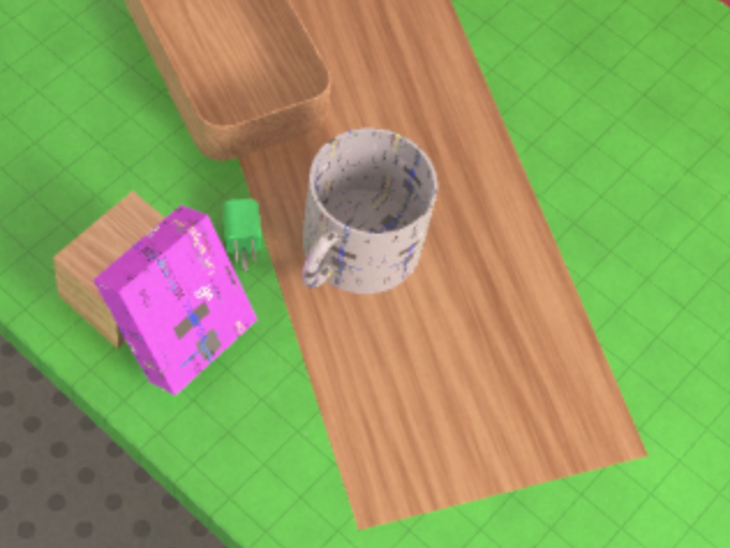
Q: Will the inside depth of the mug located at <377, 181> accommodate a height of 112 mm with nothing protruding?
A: no
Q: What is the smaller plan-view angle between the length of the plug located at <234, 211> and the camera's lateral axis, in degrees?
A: 83 degrees
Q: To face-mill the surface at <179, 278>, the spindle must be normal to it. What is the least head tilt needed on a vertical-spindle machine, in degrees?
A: 58 degrees
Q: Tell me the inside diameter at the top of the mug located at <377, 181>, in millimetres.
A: 86 mm
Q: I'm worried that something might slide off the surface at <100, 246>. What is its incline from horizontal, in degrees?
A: 0 degrees
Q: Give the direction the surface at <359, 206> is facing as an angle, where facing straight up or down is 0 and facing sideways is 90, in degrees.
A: 0 degrees
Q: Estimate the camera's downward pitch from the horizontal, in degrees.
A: 60 degrees
